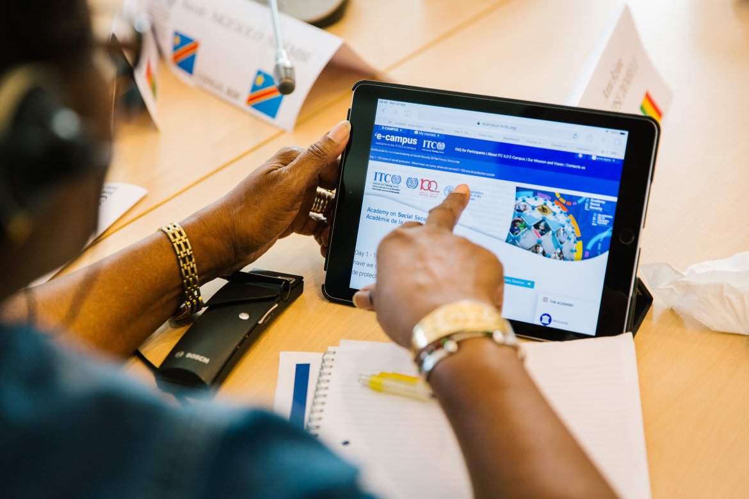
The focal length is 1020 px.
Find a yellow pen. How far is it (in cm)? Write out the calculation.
Position in the image: (397, 385)
Edge pixels: (359, 377), (433, 393)
Span in the image = sqrt((433 - 359)^2 + (393 - 377)^2) = 76 px
Real span ≈ 5.3 cm
Depth = focal length * real span / span in the image = 1020 * 5.3 / 76 = 71.1 cm
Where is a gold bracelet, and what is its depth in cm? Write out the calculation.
Position in the image: (185, 270)
Edge pixels: (176, 223), (193, 313)
Span in the image = sqrt((193 - 176)^2 + (313 - 223)^2) = 92 px
Real span ≈ 7.1 cm
Depth = focal length * real span / span in the image = 1020 * 7.1 / 92 = 78.7 cm
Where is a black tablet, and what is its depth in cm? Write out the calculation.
Position in the image: (515, 199)
Edge pixels: (344, 155), (638, 235)
Span in the image = sqrt((638 - 344)^2 + (235 - 155)^2) = 305 px
Real span ≈ 22.9 cm
Depth = focal length * real span / span in the image = 1020 * 22.9 / 305 = 76.6 cm
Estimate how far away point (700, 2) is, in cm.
115.1
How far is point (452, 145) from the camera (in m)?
0.781
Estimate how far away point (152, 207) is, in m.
0.916
